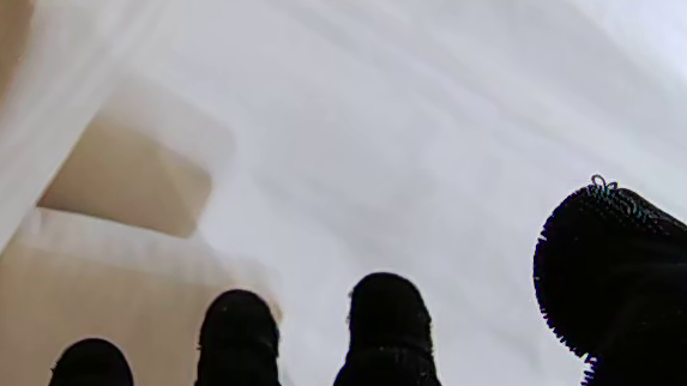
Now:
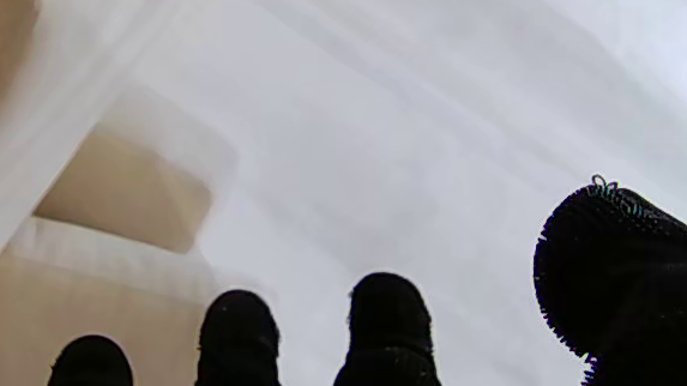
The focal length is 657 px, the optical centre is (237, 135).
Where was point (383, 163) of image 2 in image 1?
[378, 143]
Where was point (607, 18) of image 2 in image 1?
out of view
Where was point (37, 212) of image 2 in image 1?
[41, 203]
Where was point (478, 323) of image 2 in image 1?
[478, 295]
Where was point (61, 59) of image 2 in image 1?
[58, 52]
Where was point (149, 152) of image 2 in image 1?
[148, 141]
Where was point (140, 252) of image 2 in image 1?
[144, 238]
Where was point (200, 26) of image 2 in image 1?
[194, 15]
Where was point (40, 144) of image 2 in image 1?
[41, 136]
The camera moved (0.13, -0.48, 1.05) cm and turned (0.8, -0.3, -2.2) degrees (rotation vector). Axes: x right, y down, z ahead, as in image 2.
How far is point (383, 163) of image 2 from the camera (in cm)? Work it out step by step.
Match in image 1: (378, 143)
Lens distortion: small
With the camera's turn undone = (378, 143) rotated by (-0.8, 0.3, 2.2) degrees = (381, 158)
Shift in y = 158 − 163 = -5 px, too small to triangulate
Depth ≈ 67.0 cm
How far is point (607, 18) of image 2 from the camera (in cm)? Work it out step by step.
Match in image 1: out of view, so can't triangulate
Depth ≈ 85.2 cm
